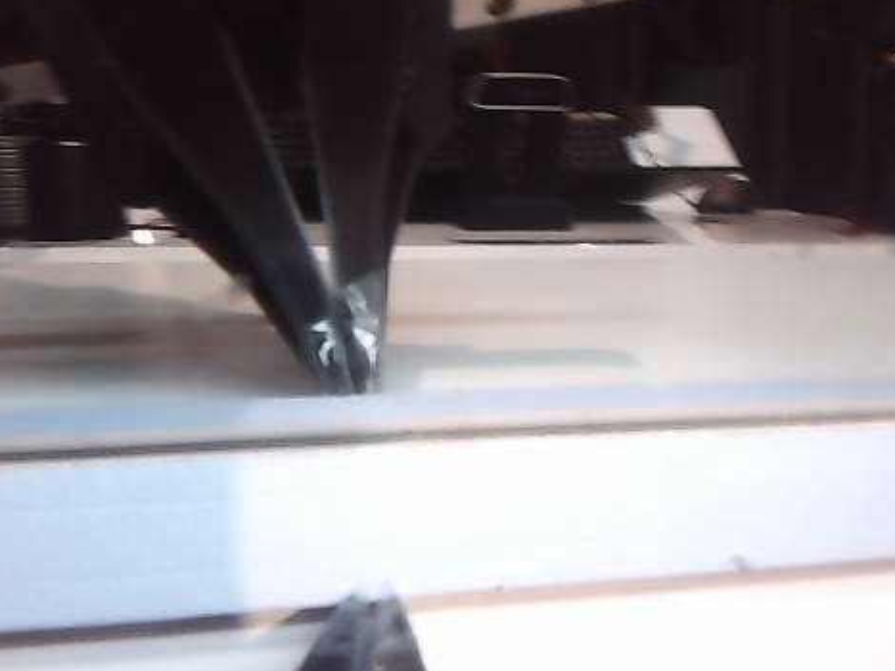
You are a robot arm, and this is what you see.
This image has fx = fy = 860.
Estimate the distance between the fingertips and the plate located at [596, 516].
A) 5.4 centimeters
B) 3.3 centimeters
C) 2.0 centimeters
D) 8.9 centimeters
B
